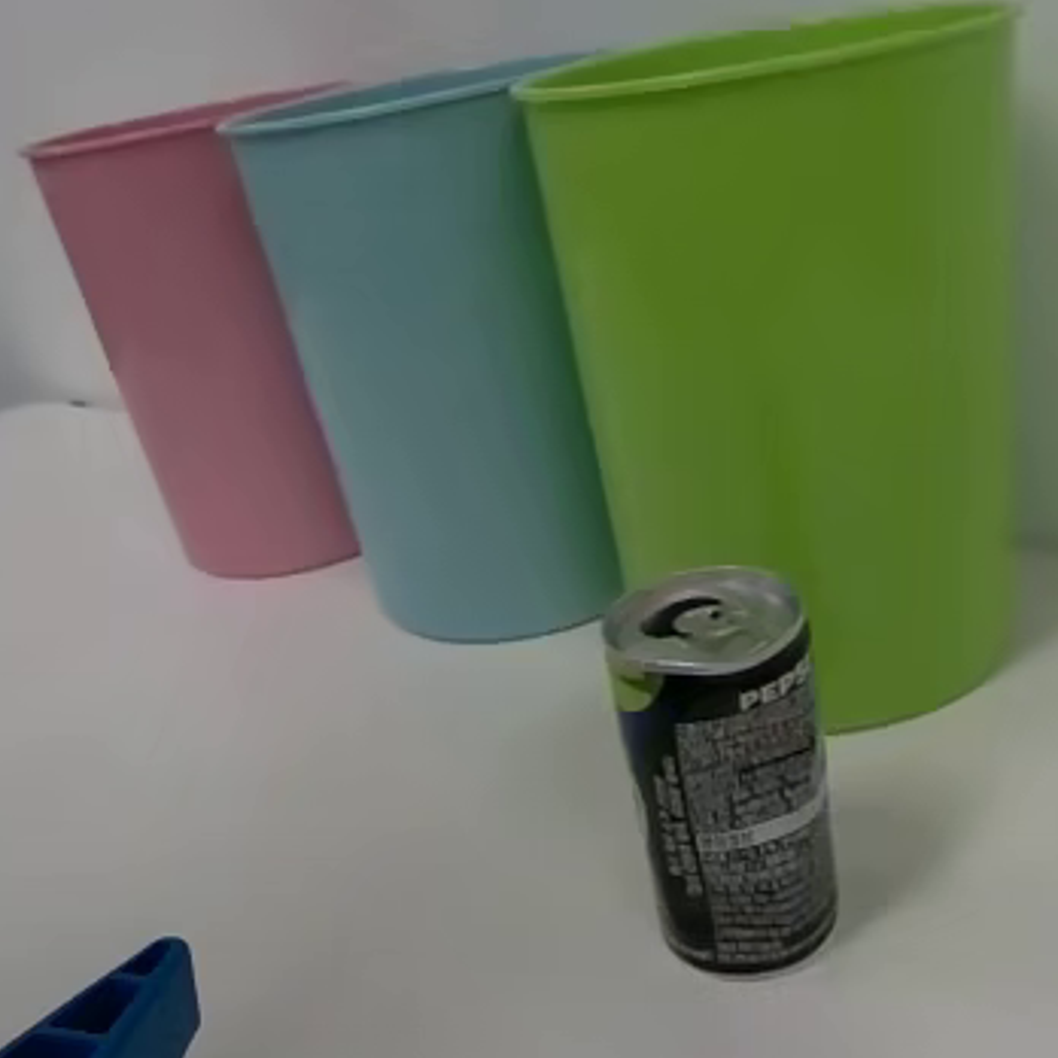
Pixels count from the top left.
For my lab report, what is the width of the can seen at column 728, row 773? About 5.0 cm
